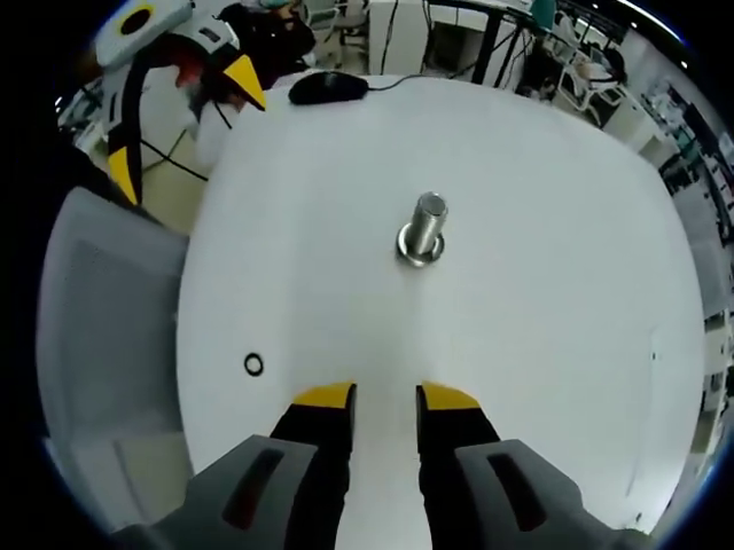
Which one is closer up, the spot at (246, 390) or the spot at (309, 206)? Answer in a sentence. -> Of the spot at (246, 390) and the spot at (309, 206), the lower depth value goes to the spot at (246, 390).
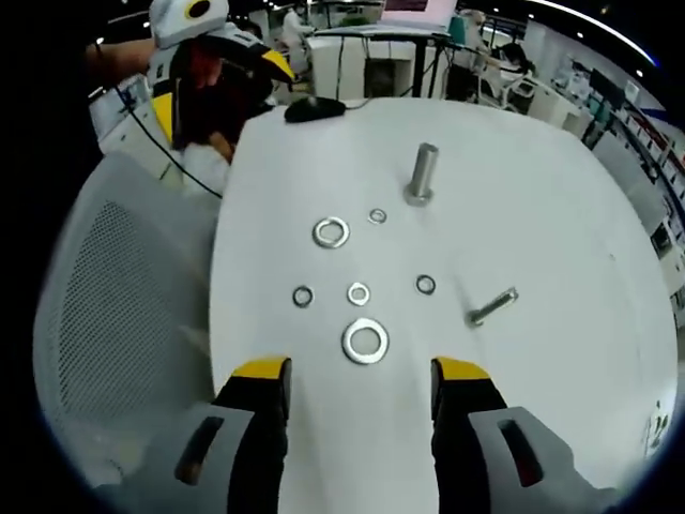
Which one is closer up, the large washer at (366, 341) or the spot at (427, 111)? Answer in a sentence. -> Of the large washer at (366, 341) and the spot at (427, 111), the lower depth value goes to the large washer at (366, 341).
